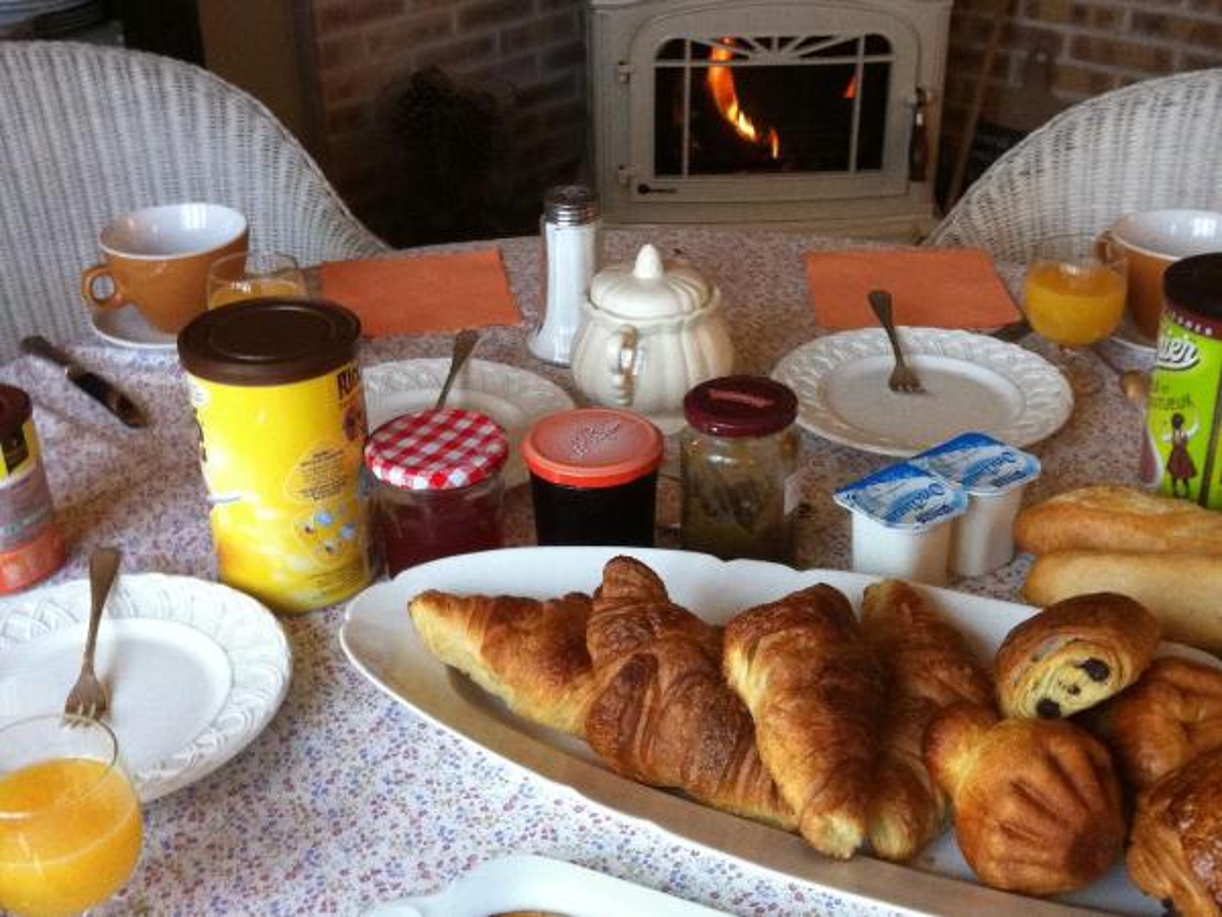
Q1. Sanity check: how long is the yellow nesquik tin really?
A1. I'd guess 163 millimeters.

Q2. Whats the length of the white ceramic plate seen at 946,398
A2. Around 191 millimeters, longest side.

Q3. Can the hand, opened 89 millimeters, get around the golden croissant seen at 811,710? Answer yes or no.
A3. yes

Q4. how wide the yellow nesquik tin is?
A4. About 86 millimeters across.

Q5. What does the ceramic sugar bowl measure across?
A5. Somewhere near 96 millimeters.

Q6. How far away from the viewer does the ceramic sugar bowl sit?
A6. Approximately 1291 millimeters.

